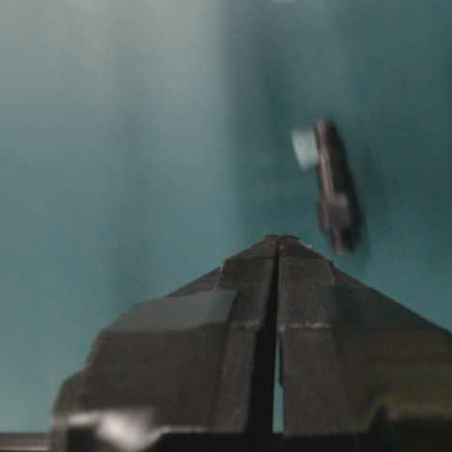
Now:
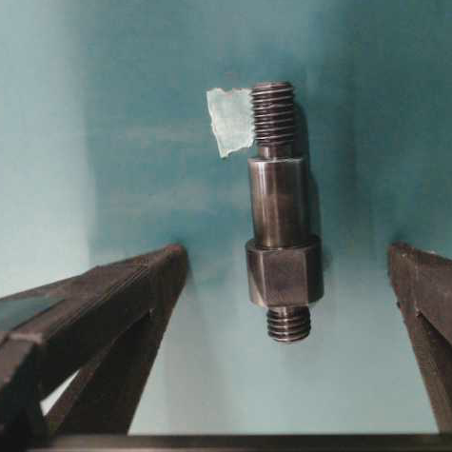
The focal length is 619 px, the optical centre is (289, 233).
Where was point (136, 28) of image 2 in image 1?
[236, 85]
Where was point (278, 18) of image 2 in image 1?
[304, 73]
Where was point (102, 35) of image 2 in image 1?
[220, 91]
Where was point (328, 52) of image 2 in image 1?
[330, 86]
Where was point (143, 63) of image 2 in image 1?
[240, 101]
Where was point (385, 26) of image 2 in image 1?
[357, 71]
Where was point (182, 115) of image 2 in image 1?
[260, 124]
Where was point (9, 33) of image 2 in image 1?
[178, 95]
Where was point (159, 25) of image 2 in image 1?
[247, 83]
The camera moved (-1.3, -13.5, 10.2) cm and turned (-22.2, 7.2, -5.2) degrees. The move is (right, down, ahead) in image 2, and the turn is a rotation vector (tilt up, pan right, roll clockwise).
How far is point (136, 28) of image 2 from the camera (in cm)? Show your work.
Match in image 1: (236, 85)
Lens distortion: small
With the camera's turn undone = (236, 85) rotated by (22.2, -7.2, 5.2) degrees = (166, -227)
Parallax in y = -227 - 28 = -255 px
Pixels from centre = -227 - 233 = -460 px
Depth = (focal length * move down - pixels from centre * move ahead) / parallax = (619 * (-13.5) - (-460) * 10.2) / (-255) = (-8356.5 - (-4692)) / (-255) = -3664.5 / (-255) = 14.4 cm
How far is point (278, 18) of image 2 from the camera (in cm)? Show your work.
Match in image 1: (304, 73)
Lens distortion: small
With the camera's turn undone = (304, 73) rotated by (22.2, -7.2, 5.2) degrees = (250, -231)
Parallax in y = -231 - 18 = -249 px
Pixels from centre = -231 - 233 = -464 px
Depth = (focal length * move down - pixels from centre * move ahead) / parallax = (619 * (-13.5) - (-464) * 10.2) / (-249) = (-8356.5 - (-4732.8)) / (-249) = -3623.7 / (-249) = 14.6 cm
